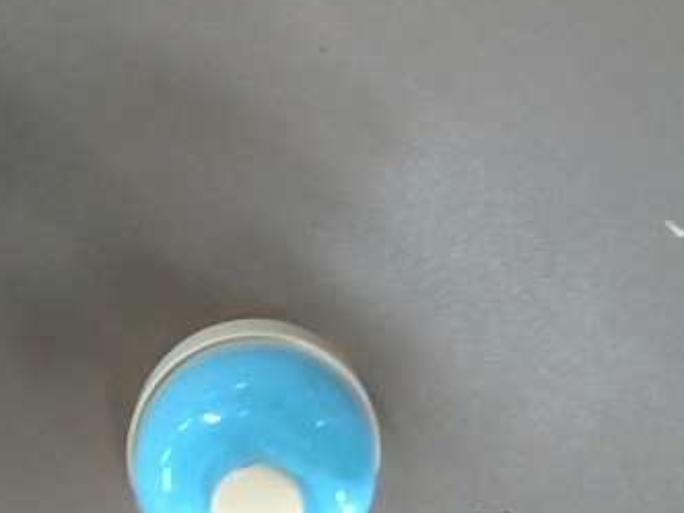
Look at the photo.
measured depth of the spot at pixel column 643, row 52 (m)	0.209
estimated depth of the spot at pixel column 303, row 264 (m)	0.207
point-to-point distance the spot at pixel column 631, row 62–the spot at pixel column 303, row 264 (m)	0.099
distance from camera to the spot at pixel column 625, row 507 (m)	0.223
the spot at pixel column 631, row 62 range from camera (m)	0.209
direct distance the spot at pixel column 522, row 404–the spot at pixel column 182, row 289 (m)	0.095
